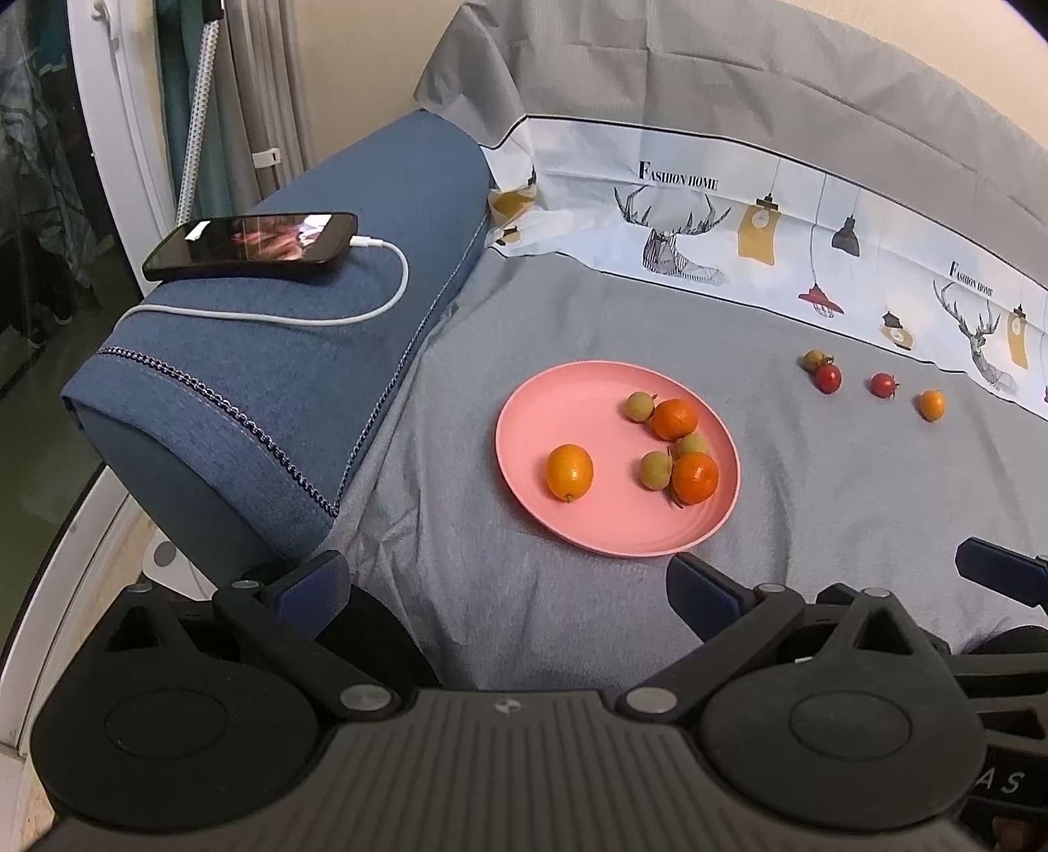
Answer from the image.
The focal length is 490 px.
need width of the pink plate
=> 194 millimetres
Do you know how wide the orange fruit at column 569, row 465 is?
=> 34 millimetres
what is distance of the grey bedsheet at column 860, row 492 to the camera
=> 369 millimetres
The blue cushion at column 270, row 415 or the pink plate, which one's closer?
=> the blue cushion
